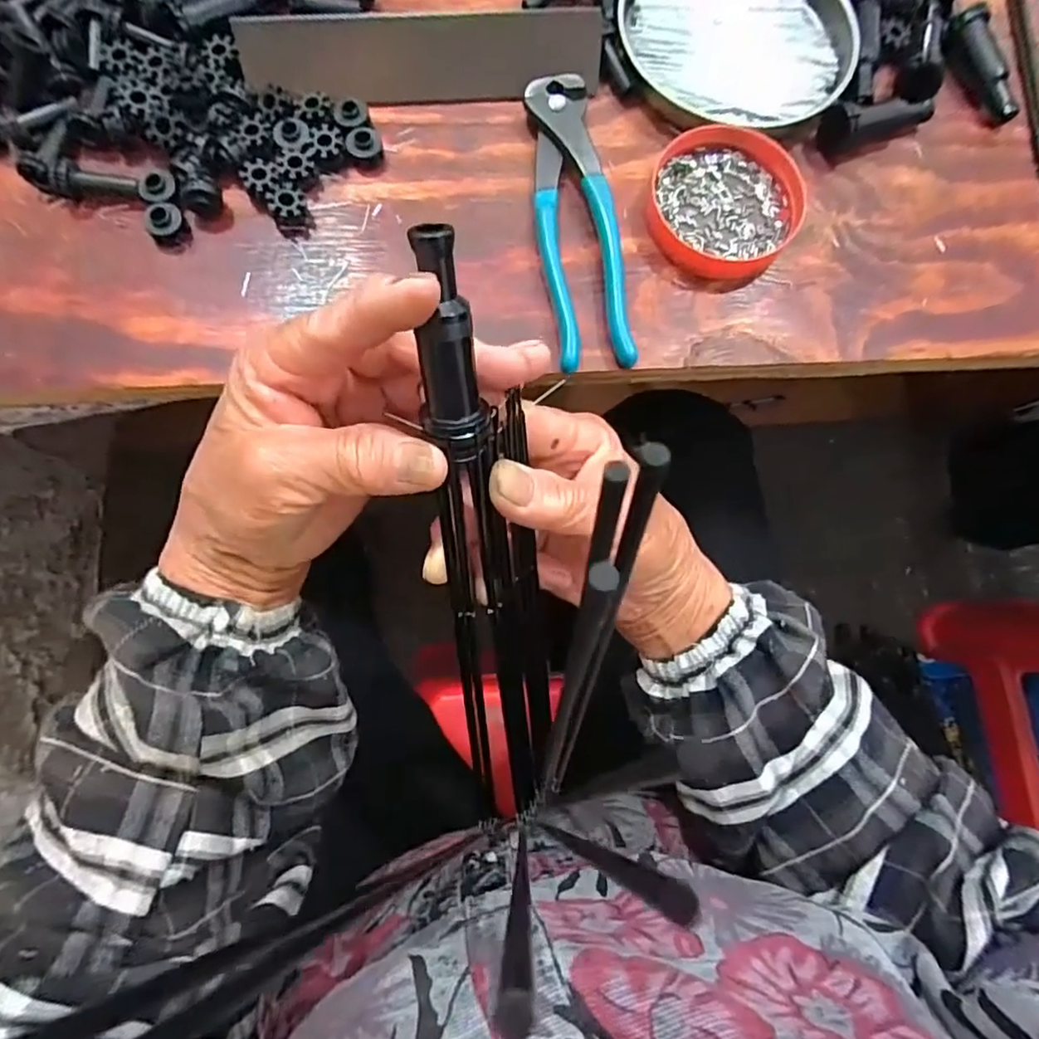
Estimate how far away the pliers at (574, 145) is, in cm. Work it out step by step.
Opposite edges: (576, 74), (619, 368)
Actual size across the view ≈ 15.5 cm
Apparent size = √((619 - 576)² + (368 - 74)²) = 297 px
Focal length ≈ 600 px
Depth = focal length × actual size / apparent size = 600 × 15.5 / 297 = 31.3 cm
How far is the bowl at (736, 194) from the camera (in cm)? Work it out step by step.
Opposite edges: (646, 204), (806, 204)
Actual size across the view ≈ 8.5 cm
Apparent size = 806 - 646 = 160 px
Depth = focal length × actual size / apparent size = 600 × 8.5 / 160 = 31.9 cm
